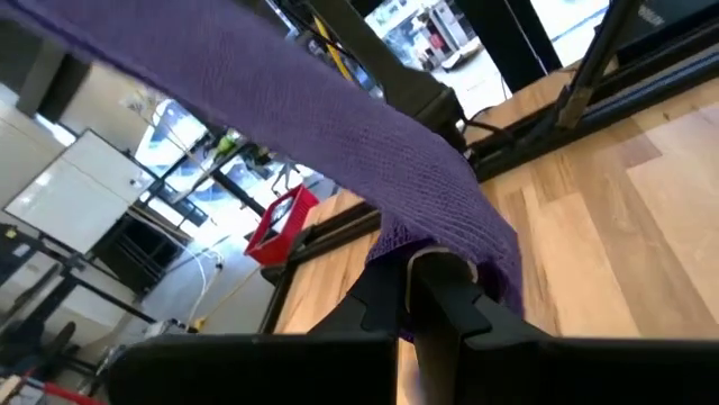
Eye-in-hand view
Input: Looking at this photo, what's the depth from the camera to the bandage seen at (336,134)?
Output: Around 10 cm.
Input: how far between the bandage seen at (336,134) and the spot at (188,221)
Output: Approximately 474 cm.
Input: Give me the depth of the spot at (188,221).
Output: Roughly 435 cm from the viewpoint.
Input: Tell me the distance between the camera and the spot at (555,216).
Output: That's 38 cm.
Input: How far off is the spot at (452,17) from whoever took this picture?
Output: Looks like 278 cm.
